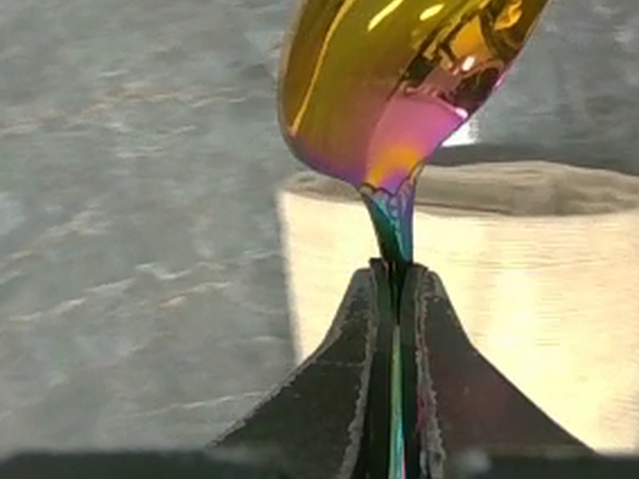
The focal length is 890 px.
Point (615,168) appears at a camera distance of 21.7 centimeters.
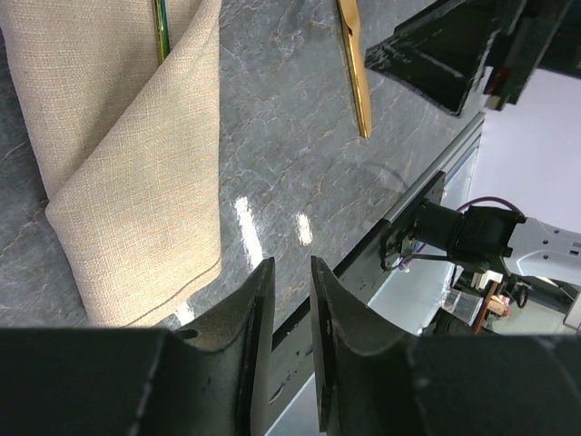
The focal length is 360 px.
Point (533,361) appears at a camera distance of 3.2 centimeters.
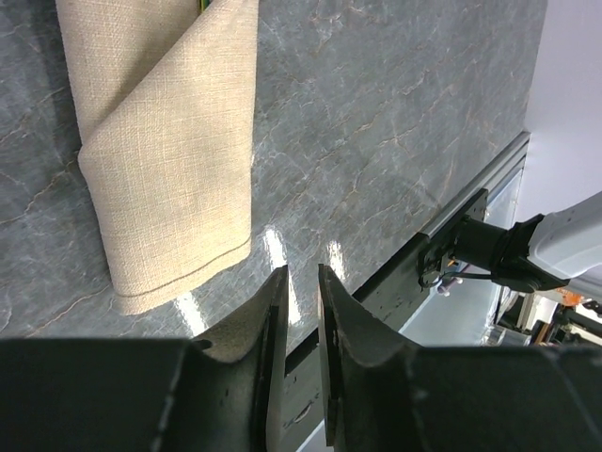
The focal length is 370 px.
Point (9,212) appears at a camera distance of 14.9 centimeters.
